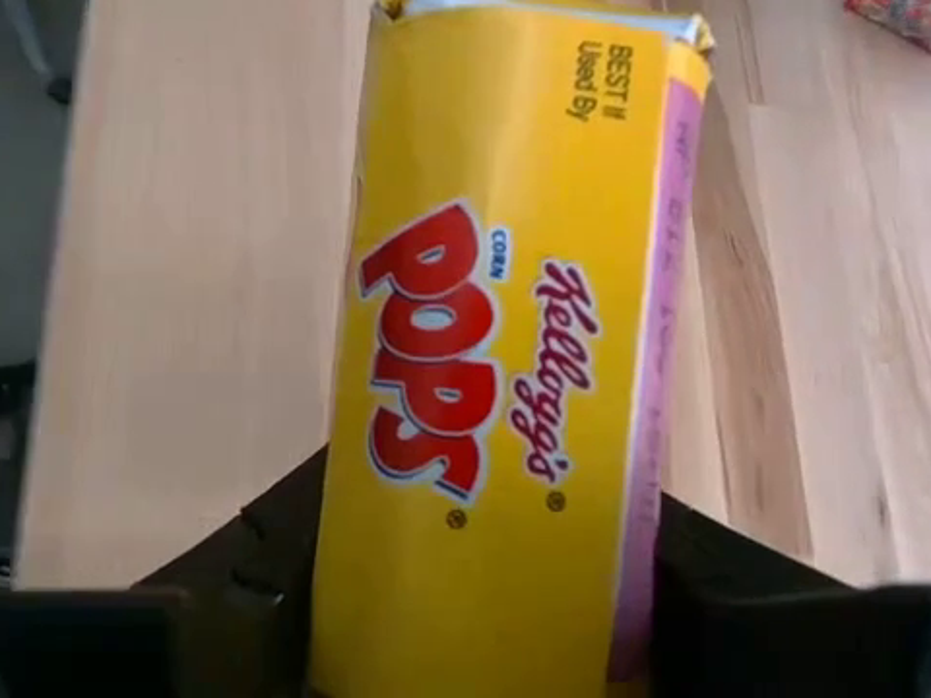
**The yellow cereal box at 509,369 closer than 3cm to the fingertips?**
nope

